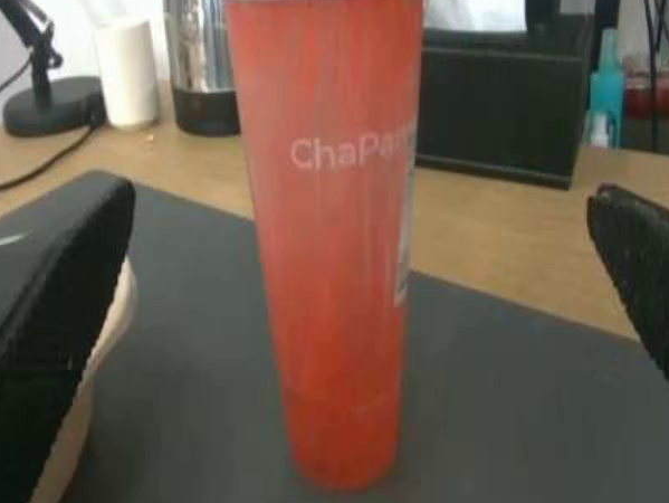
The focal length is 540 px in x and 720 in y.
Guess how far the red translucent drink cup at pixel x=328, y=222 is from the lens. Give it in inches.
~8.0 in
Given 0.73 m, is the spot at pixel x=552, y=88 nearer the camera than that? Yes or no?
yes
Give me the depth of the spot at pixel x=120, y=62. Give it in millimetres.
~637 mm
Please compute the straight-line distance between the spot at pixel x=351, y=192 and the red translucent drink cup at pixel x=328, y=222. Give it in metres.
~0.012 m
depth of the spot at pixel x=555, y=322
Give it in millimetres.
~343 mm
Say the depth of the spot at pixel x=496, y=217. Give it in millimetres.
~451 mm
